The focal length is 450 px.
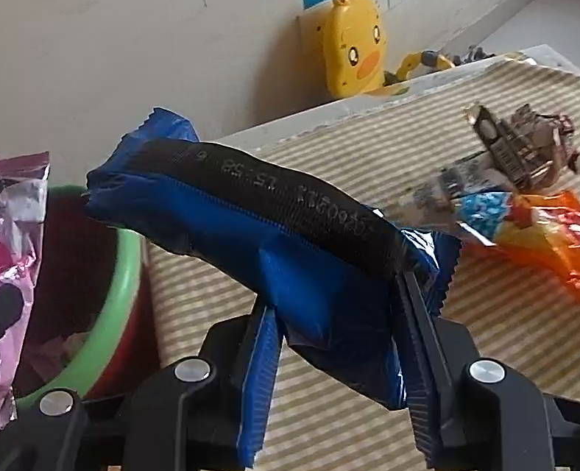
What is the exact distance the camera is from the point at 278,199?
0.114m

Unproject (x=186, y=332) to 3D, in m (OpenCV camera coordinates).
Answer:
(-0.080, 0.076, 0.340)

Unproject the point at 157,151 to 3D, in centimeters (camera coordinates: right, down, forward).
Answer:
(-3.8, -2.3, 12.4)

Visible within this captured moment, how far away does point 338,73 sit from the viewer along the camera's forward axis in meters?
0.773

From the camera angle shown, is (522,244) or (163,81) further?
(163,81)

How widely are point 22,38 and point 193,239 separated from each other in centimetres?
52.6

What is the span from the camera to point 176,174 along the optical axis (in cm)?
11.8

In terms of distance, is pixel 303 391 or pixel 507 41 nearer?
pixel 303 391

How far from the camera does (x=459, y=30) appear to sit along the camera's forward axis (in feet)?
3.804

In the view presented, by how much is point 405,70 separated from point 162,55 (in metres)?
0.546

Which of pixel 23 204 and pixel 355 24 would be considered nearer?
pixel 23 204

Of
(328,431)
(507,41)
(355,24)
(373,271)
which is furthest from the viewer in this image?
(507,41)

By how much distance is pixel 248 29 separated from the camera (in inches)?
27.57

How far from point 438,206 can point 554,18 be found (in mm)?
1552

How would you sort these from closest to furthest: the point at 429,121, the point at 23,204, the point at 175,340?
the point at 23,204
the point at 175,340
the point at 429,121

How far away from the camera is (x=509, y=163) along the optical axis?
1.038 ft

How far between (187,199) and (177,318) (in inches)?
9.93

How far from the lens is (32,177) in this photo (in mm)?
200

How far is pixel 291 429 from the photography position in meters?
0.283

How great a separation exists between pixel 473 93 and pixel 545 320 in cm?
27.6

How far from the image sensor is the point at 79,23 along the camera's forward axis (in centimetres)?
50.4

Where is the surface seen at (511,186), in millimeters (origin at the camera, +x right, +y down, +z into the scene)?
(165, -34, 309)
